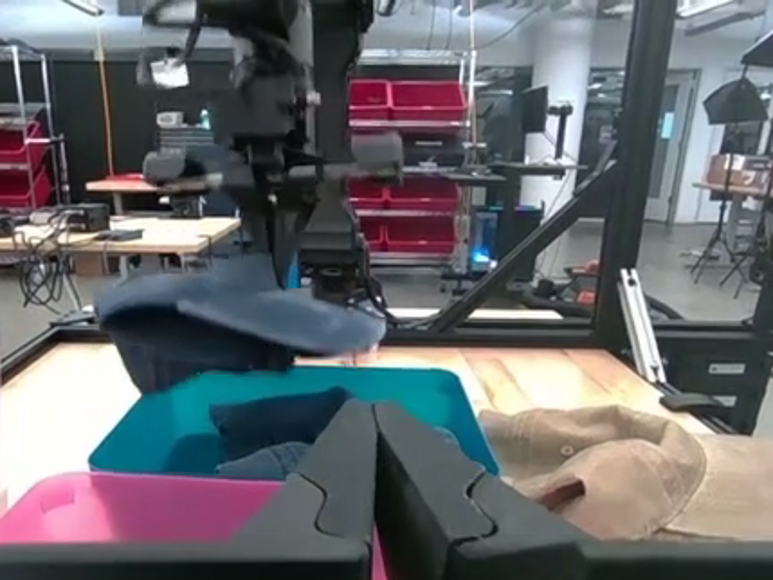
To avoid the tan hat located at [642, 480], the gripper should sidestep left.
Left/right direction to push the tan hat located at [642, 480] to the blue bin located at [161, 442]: left.
